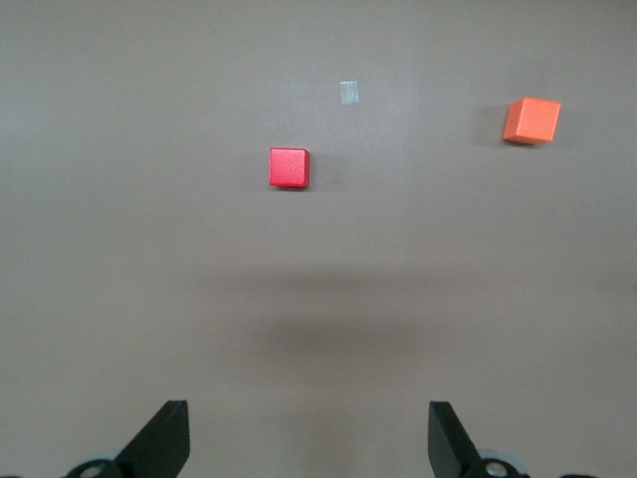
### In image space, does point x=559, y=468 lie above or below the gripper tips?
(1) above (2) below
2

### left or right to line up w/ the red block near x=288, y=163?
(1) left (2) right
1

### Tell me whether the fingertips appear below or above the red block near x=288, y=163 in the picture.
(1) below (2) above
1

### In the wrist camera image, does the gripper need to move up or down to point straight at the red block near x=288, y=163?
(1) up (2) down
1

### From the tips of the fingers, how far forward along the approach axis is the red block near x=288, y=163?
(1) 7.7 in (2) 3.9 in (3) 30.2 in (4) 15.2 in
4

